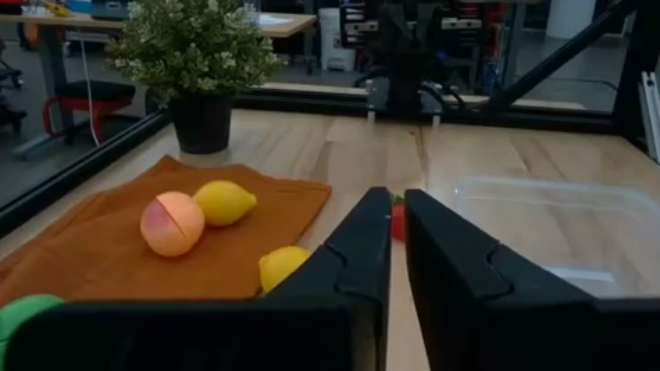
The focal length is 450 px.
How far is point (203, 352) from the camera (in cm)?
3.6
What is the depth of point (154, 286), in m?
0.34
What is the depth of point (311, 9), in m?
4.64
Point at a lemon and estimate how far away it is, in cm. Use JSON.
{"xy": [223, 199], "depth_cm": 42.2}
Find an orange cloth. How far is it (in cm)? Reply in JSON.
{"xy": [86, 261], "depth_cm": 35.3}
